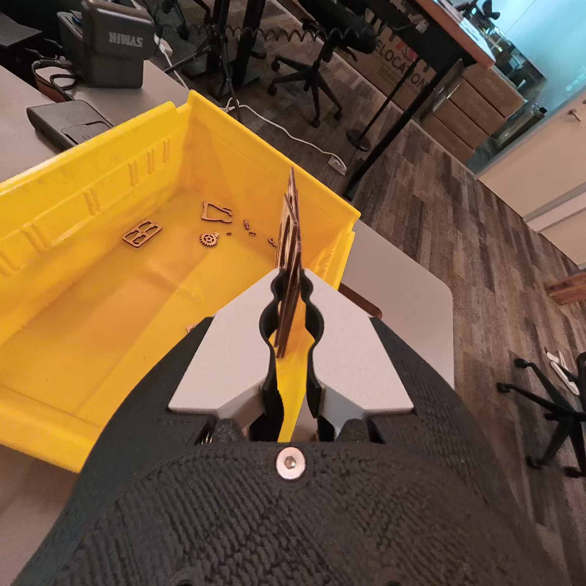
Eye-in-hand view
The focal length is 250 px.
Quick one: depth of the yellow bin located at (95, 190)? 19.1 centimetres
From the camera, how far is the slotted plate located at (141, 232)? 25.8 centimetres
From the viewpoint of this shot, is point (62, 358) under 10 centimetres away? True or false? false
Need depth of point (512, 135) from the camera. 292.1 centimetres
